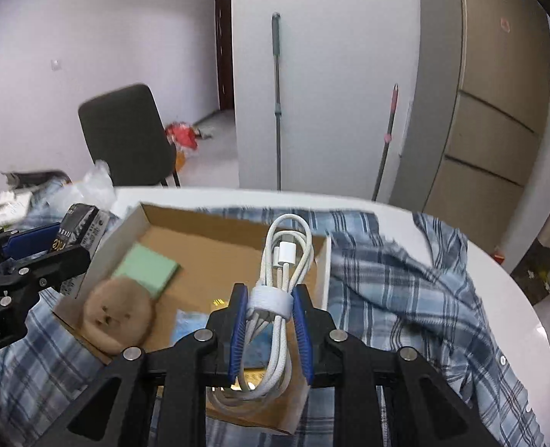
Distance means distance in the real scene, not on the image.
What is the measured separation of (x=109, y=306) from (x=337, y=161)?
1267 mm

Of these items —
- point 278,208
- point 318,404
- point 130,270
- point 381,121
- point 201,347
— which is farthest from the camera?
point 381,121

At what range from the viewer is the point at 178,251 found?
0.261 metres

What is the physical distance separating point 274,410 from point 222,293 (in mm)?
124

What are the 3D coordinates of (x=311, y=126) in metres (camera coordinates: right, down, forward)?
(0.195, -0.514, 1.166)

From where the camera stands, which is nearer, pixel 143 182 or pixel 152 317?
pixel 152 317

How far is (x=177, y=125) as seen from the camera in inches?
85.57

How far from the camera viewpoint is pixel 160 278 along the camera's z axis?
220 millimetres

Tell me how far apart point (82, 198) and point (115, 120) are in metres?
0.677

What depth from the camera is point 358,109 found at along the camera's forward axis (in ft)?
3.465

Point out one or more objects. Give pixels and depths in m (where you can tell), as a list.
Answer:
- blue plaid cloth (412, 288): 0.191 m
- box (324, 275): 0.196 m
- coiled white cable (276, 300)
- round tan plush (118, 321): 0.169 m
- white round table (527, 319)
- blue pack (187, 324): 0.148 m

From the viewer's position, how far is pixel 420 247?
0.289 meters

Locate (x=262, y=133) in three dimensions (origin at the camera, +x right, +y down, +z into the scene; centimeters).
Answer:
(-6.7, -50.0, 124.6)

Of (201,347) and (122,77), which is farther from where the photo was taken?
(122,77)

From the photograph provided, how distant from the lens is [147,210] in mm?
274

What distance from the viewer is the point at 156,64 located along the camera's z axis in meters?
1.887

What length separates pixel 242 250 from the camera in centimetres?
26.5

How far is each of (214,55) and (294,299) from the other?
414.3 cm
